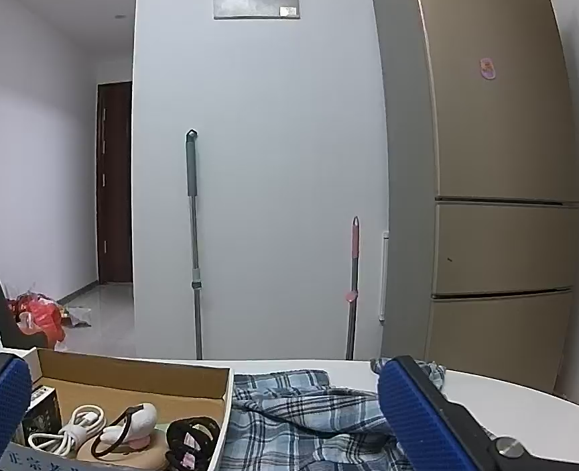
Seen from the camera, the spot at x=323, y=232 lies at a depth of 148.8 cm.
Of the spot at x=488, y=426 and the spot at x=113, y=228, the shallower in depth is the spot at x=488, y=426.
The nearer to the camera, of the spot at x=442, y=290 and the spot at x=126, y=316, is the spot at x=442, y=290.
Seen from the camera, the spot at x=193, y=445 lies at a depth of 28.4 cm.
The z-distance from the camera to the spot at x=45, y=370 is 40.6 cm.
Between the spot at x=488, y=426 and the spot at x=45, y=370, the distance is 50.7 cm.
